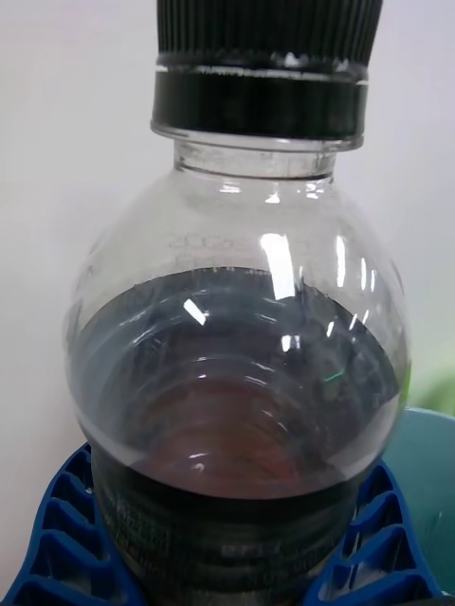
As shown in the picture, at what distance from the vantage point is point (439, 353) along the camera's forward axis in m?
0.363

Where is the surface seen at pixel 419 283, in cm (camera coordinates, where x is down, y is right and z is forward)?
(-1.8, 16.0, 30.7)

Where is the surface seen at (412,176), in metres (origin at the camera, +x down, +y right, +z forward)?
(-0.091, 0.132, 0.262)

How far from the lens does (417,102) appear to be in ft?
0.800

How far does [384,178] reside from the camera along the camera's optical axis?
0.835 ft

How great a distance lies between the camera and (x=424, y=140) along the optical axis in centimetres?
25.5

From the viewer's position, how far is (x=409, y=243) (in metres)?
0.284

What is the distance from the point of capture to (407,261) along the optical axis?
0.954 ft

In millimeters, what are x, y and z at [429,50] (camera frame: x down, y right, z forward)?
(-166, 133, 241)

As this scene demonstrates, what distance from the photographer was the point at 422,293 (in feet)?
1.028

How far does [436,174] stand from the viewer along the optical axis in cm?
26.8

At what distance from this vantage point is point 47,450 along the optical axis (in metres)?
0.219
